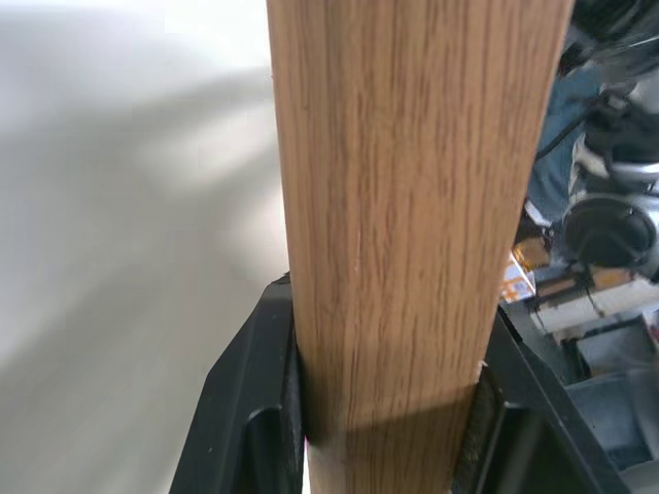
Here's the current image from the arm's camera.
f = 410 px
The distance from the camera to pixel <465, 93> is 1.9 in.
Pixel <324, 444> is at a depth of 2.7 in.
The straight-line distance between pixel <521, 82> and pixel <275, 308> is 2.0 in.
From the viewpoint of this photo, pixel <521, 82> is 1.9 in away.
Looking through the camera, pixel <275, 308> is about 2.9 in away.
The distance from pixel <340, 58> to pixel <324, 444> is 2.3 in.
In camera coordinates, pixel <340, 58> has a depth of 1.8 in.
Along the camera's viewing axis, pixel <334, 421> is 2.5 in out.
